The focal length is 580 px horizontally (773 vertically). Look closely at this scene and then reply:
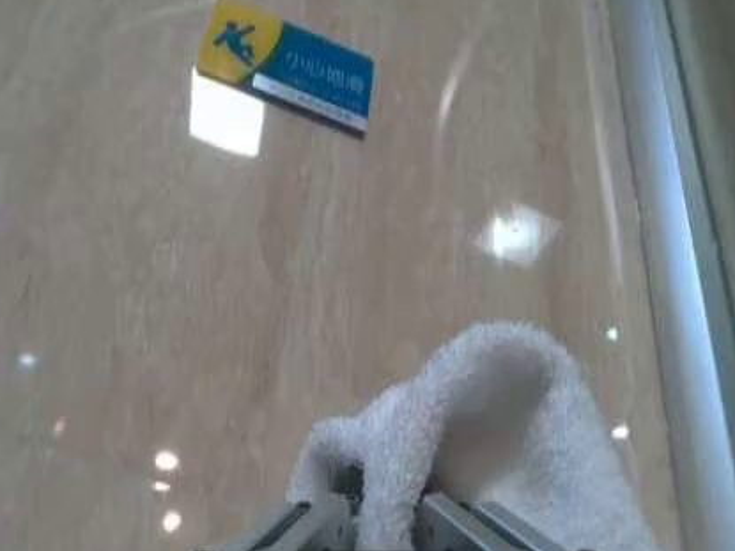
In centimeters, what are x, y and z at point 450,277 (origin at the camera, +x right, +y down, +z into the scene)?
(5.6, 0.1, 39.3)

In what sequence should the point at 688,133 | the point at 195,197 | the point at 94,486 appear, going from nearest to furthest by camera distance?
the point at 94,486 < the point at 195,197 < the point at 688,133

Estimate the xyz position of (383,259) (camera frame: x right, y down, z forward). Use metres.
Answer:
(0.010, -0.007, 0.381)

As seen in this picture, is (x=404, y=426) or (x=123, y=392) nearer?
(x=404, y=426)

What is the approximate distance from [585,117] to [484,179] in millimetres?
130

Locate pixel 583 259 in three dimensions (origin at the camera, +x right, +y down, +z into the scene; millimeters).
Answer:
(162, -8, 438)

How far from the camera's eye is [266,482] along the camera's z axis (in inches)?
11.67

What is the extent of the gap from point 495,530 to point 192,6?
36.0 cm

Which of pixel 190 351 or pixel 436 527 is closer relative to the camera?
pixel 436 527

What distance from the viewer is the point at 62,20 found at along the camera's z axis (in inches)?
14.75

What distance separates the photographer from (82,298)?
307 mm

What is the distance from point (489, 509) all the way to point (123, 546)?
0.182 metres

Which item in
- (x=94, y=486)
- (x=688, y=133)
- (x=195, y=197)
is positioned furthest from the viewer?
(x=688, y=133)

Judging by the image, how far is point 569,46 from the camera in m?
0.541

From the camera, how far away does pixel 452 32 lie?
49.4 cm

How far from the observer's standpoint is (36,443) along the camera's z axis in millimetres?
269

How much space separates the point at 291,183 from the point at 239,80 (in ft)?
0.225

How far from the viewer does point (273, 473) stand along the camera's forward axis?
30.0cm

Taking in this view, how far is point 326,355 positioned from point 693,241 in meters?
0.276

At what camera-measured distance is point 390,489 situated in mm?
178

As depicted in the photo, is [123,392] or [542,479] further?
[123,392]

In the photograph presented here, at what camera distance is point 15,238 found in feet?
1.012

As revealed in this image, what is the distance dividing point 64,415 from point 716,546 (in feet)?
1.197
